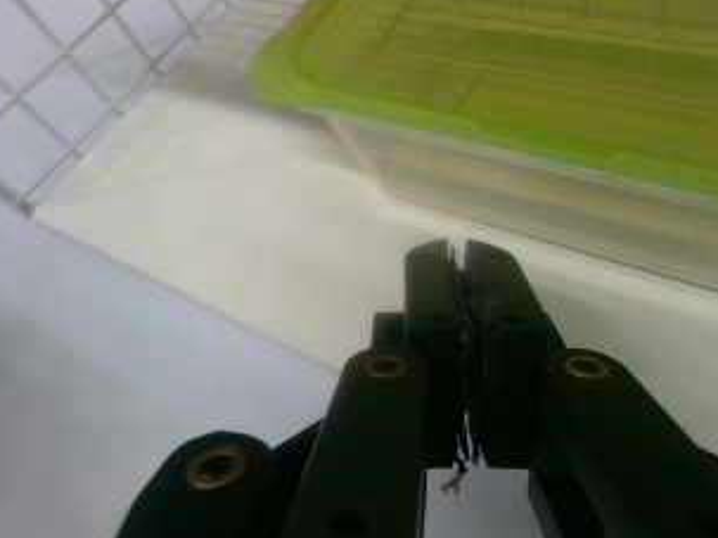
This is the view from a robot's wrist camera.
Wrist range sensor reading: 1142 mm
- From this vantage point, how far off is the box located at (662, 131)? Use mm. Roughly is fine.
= 149
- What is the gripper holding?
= The gripper doesn't appear to be holding anything.
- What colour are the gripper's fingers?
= The gripper's fingers are black.
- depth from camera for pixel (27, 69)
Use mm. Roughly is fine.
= 295
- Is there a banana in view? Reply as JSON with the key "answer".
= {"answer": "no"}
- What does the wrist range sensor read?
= 1142 mm
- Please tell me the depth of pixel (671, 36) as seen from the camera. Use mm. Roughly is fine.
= 166
